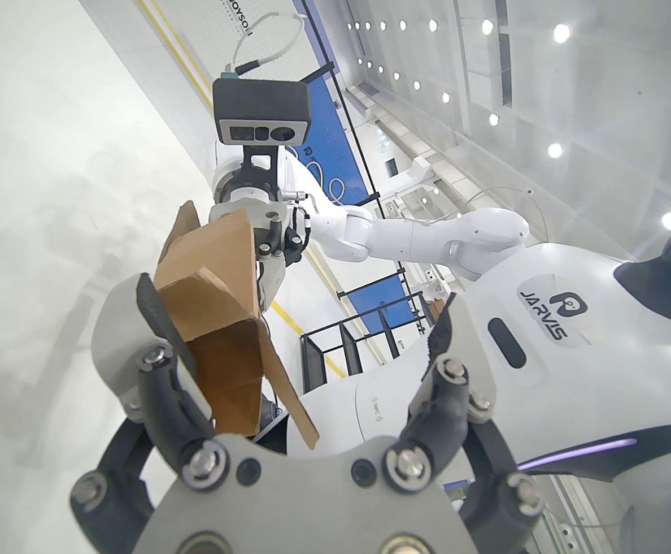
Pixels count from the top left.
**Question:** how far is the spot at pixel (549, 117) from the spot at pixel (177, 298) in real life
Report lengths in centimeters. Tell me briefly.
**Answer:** From the spot at pixel (177, 298) to the spot at pixel (549, 117) it is 500 centimeters.

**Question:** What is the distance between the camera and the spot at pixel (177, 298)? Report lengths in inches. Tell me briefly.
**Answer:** The z-distance from the camera to the spot at pixel (177, 298) is 4 inches.

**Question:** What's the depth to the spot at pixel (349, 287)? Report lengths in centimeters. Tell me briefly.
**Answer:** The estimated depth of the spot at pixel (349, 287) from the camera is 435 centimeters.

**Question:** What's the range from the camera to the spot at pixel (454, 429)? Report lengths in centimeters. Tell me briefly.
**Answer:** The spot at pixel (454, 429) has a depth from the camera of 7 centimeters.

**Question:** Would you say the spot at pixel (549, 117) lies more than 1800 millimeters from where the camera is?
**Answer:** Yes

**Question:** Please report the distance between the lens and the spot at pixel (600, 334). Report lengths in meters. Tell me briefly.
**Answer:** The range from the camera to the spot at pixel (600, 334) is 0.29 meters.

